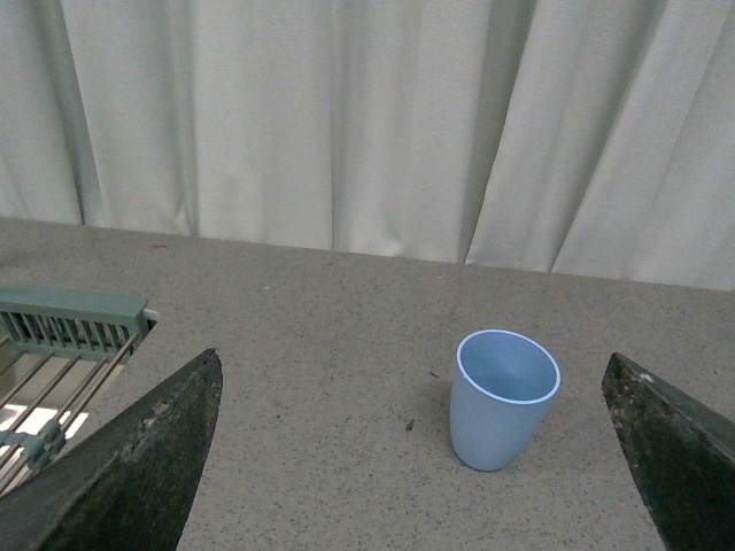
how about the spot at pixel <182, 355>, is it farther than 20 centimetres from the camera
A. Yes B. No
A. Yes
